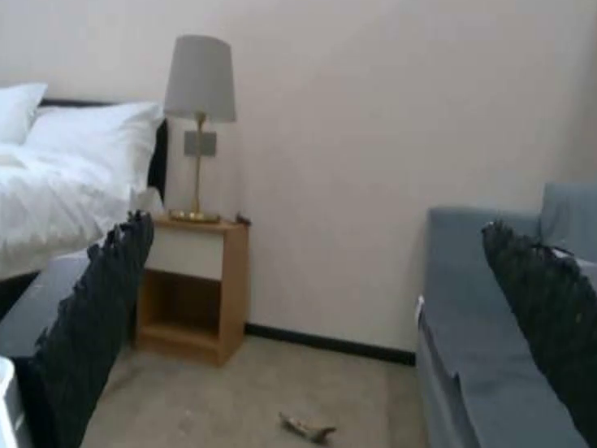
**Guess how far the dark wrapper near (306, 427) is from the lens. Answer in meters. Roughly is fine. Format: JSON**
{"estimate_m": 1.25}

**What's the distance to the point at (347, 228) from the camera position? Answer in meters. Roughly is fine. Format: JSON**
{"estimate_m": 1.90}

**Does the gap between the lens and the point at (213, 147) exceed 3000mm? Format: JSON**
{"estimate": false}

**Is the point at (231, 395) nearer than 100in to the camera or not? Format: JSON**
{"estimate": true}

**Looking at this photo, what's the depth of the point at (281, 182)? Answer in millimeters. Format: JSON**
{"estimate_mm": 1952}

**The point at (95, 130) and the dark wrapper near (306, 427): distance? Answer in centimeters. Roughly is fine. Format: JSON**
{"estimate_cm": 140}

